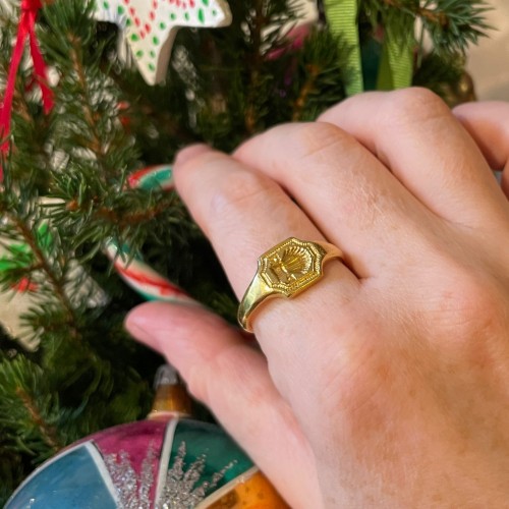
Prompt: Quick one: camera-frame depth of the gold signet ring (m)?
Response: 0.17

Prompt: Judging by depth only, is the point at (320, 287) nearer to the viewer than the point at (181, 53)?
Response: Yes

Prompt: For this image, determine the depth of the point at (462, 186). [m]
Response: 0.18

